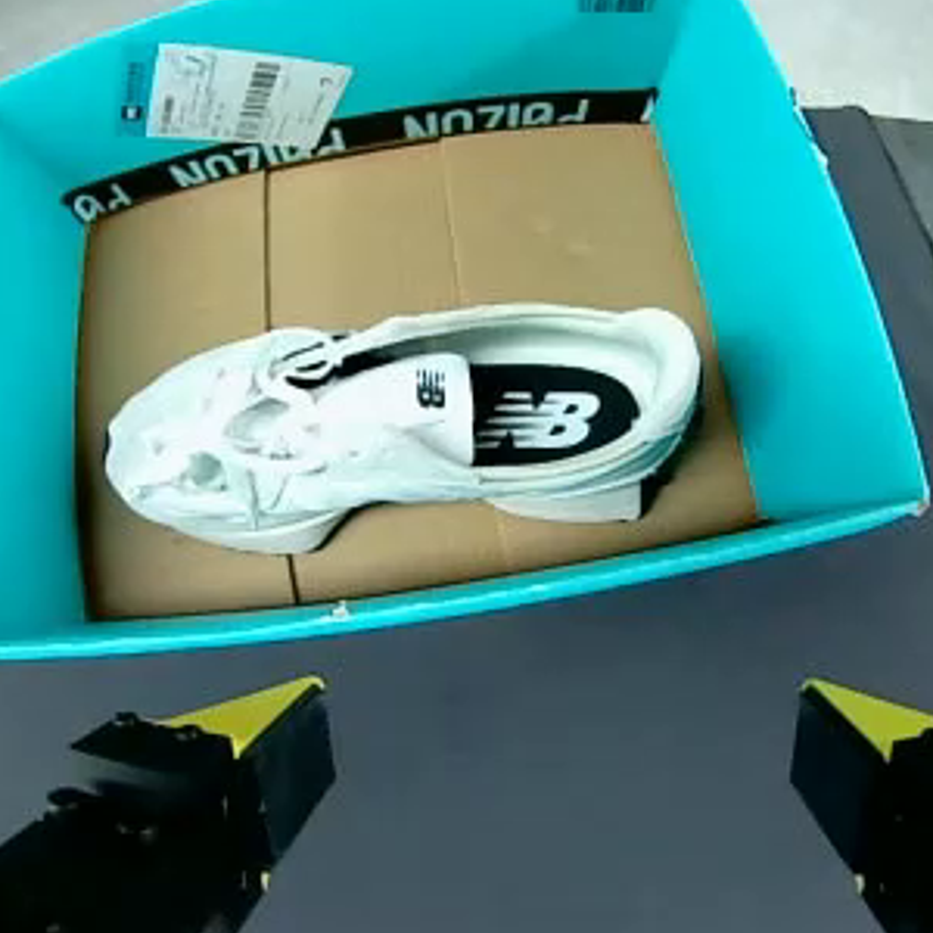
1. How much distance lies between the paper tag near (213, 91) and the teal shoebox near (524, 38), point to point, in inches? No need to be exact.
7 inches.
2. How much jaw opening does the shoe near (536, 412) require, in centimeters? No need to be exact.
8 centimeters.
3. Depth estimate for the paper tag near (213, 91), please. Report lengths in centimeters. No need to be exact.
28 centimeters.
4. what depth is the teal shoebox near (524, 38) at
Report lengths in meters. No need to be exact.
0.30 meters.
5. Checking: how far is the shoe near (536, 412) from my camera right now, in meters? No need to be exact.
0.30 meters.
